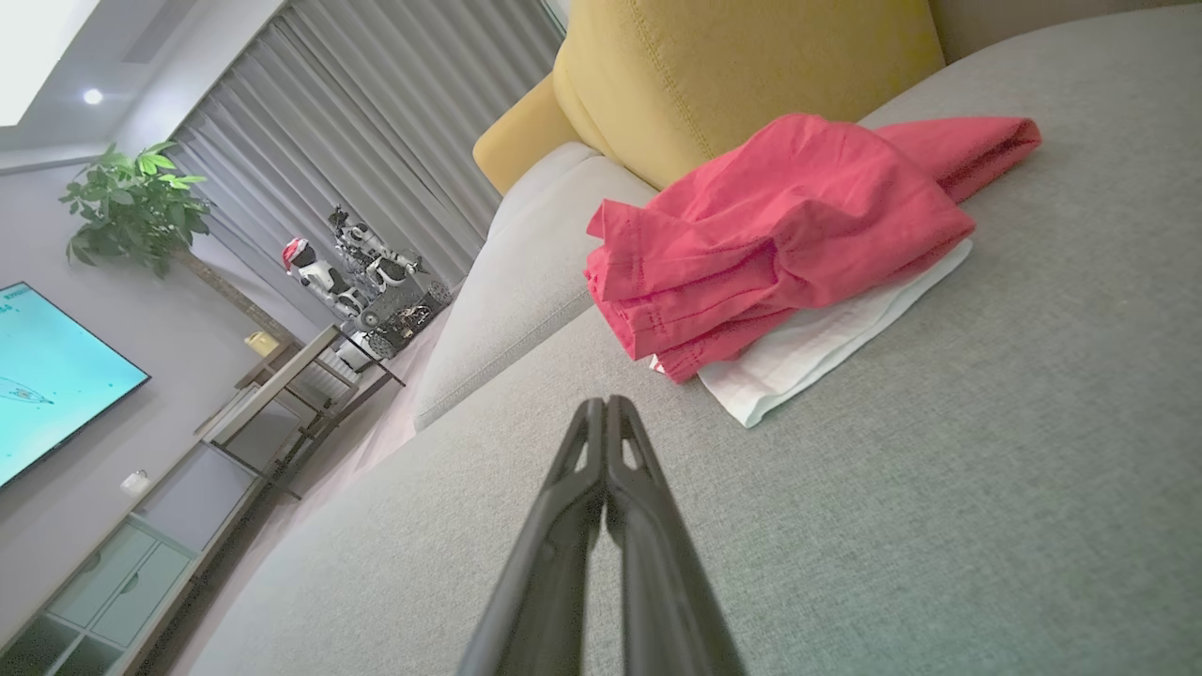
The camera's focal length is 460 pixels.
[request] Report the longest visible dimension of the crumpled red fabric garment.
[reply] That's around 8.8 inches.
